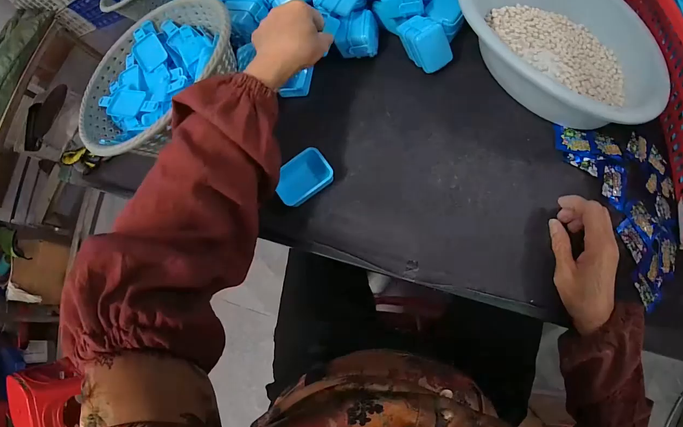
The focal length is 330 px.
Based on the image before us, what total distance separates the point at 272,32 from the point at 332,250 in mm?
222

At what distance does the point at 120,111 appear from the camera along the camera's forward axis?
1.116ft

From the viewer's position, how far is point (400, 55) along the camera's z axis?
364 millimetres

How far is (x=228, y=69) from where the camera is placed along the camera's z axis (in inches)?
13.02

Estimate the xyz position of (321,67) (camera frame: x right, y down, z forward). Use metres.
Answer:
(-0.022, -0.182, 0.384)

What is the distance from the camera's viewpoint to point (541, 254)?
27.9cm

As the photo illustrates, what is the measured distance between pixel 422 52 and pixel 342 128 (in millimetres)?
123

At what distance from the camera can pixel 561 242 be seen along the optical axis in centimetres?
24.9

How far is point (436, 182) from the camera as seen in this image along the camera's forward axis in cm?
32.1

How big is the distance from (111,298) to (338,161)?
0.254 meters

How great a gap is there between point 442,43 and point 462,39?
6.7 cm

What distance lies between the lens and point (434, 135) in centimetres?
33.4

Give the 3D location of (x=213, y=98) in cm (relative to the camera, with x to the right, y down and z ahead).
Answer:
(-9.5, -9.0, 23.0)

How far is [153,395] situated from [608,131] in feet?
1.610

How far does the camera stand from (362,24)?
0.343 m

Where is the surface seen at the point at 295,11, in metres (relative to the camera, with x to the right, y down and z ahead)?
(-0.040, -0.192, 0.269)

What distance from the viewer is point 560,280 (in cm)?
24.3

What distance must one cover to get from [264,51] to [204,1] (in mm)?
150
